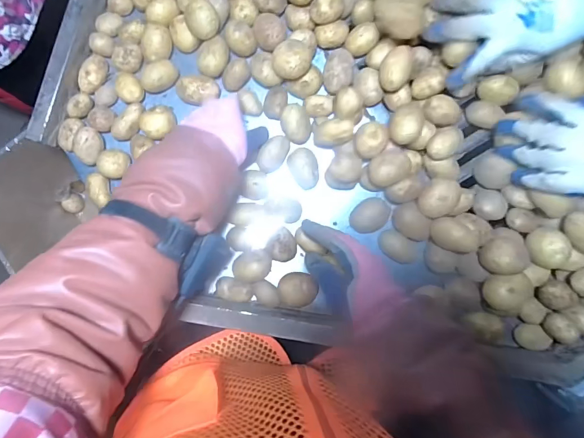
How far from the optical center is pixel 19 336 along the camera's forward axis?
212 millimetres

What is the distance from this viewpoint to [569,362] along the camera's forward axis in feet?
1.62

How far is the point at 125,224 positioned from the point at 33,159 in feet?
1.67

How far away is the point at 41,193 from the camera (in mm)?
673

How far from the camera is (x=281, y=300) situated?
478 mm

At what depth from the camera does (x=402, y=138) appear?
44.9 cm

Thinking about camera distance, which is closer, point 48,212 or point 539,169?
point 539,169

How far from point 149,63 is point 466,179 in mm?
476

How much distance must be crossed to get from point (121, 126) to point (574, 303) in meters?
0.61

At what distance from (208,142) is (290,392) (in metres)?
0.24

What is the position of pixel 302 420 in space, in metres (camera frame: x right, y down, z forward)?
(0.005, 0.144, 0.274)

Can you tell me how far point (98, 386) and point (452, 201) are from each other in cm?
41.6

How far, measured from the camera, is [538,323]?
0.49 metres

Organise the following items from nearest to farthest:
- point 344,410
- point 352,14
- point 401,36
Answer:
point 344,410 < point 401,36 < point 352,14

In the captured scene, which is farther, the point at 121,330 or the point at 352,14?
the point at 352,14

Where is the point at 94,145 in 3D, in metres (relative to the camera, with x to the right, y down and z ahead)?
(-0.277, -0.103, 0.462)

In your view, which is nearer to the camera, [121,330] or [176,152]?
[121,330]

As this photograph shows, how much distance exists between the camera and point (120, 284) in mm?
269

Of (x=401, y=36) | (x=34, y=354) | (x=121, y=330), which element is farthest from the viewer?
(x=401, y=36)

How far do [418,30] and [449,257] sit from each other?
0.938 feet

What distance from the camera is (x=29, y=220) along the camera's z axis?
65.8 centimetres

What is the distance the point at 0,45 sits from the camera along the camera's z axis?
534 millimetres

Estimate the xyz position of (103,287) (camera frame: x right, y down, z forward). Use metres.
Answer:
(-0.144, 0.052, 0.262)
